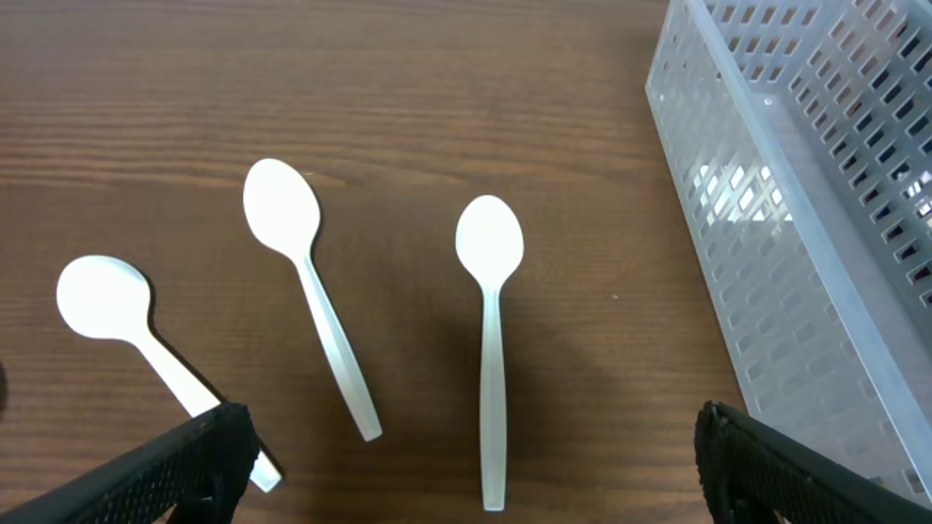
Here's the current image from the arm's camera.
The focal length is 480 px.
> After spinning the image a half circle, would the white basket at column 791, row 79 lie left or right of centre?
Left.
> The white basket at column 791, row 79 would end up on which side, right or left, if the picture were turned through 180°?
Left.
